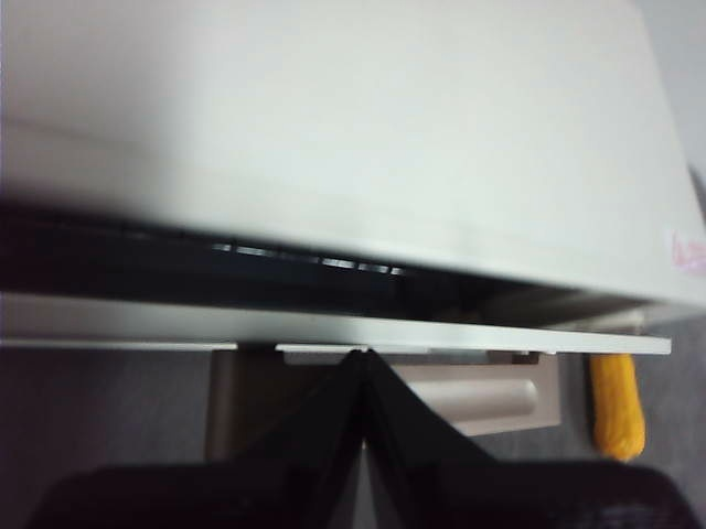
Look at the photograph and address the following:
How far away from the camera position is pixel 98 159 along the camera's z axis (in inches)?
3.91

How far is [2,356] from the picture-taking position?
24.7cm

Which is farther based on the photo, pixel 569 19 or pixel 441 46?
pixel 569 19

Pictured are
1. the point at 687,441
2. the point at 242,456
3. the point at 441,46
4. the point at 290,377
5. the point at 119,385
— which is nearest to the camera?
the point at 242,456

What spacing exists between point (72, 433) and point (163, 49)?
0.219m

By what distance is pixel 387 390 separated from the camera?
0.104 m

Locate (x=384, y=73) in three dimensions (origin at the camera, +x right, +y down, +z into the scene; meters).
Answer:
(0.007, -0.061, 0.161)

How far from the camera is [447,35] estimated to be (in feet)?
0.614

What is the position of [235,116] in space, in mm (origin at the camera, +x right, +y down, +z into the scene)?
(-30, -36, 120)

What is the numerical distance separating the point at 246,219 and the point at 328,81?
2.12 inches

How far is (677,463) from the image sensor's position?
573mm

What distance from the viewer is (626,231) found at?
0.723 feet

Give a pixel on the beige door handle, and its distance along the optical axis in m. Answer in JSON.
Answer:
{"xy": [464, 396], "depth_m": 0.172}

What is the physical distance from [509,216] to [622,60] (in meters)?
0.164

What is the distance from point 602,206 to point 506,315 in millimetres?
79

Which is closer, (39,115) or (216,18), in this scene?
(39,115)

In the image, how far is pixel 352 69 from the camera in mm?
152

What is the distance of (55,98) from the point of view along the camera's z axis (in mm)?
97
